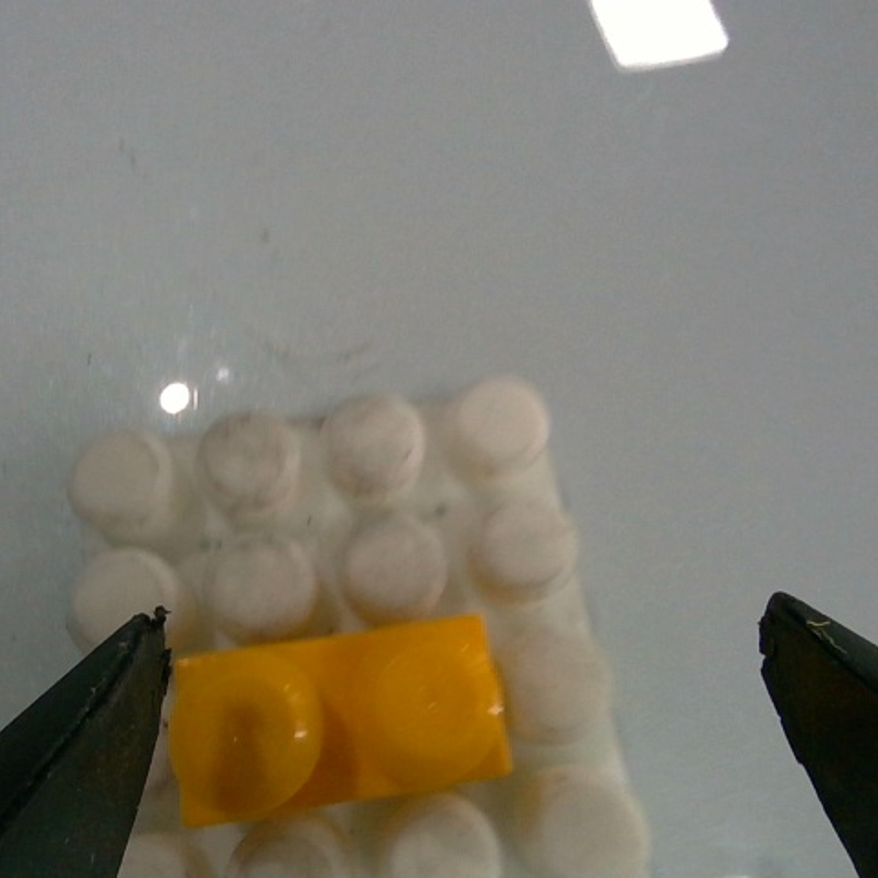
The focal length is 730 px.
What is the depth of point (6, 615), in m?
0.20
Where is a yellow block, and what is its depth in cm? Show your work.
Location: (388, 712)
Edge pixels: (170, 745), (502, 696)
Span in the image = sqrt((502 - 170)**2 + (745 - 696)**2) = 336 px
Real span ~ 6.0 cm
Distance = focal length * real span / span in the image = 730 * 6.0 / 336 = 13.0 cm
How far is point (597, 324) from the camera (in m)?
0.23
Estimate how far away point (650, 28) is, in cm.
27.5
